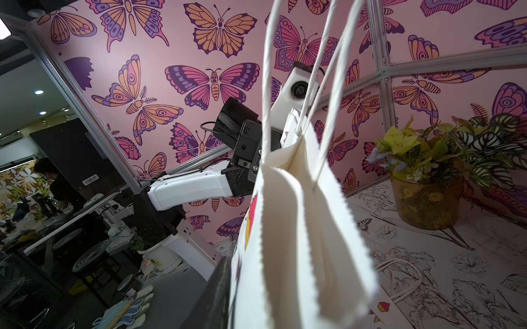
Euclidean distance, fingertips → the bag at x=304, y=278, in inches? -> 1.5 in
